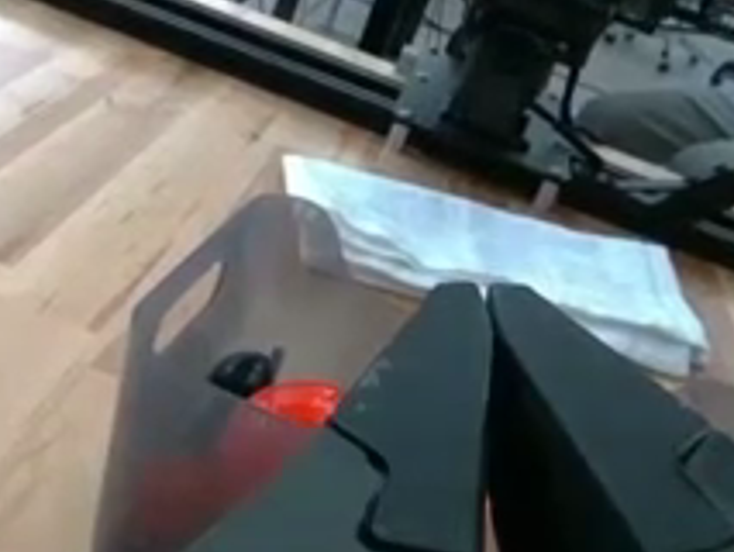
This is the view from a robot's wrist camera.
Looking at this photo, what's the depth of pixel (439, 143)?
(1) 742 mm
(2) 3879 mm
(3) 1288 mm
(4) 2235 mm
(1) 742 mm

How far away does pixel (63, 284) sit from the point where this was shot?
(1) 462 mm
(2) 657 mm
(1) 462 mm

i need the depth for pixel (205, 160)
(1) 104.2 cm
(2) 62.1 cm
(2) 62.1 cm

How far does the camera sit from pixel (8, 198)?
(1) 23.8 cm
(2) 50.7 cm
(2) 50.7 cm

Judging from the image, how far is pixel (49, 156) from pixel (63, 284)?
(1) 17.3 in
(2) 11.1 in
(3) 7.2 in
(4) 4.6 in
(4) 4.6 in

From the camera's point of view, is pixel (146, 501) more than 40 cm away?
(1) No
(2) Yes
(1) No

